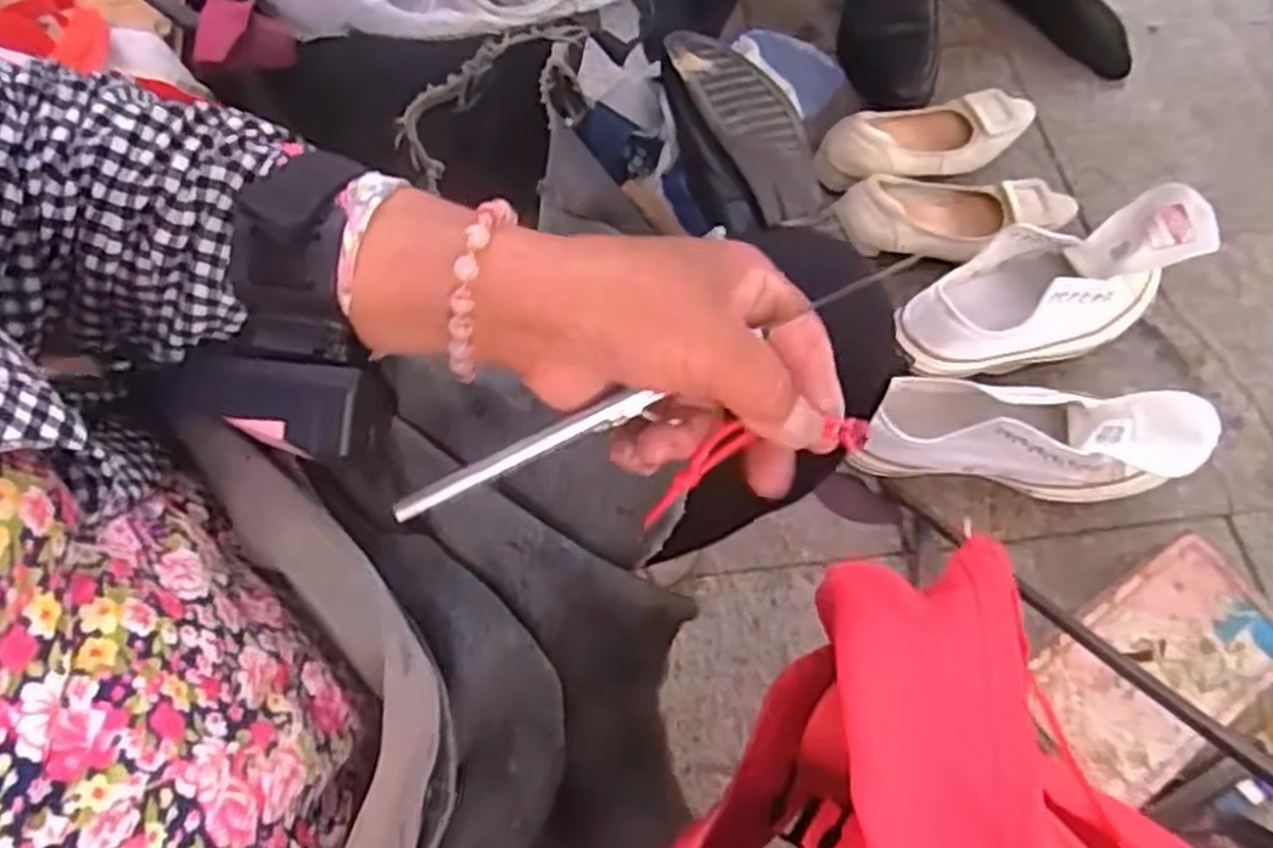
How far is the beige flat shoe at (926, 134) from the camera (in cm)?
92.0
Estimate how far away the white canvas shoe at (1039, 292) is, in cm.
79.0
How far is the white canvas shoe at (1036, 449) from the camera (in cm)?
75.7
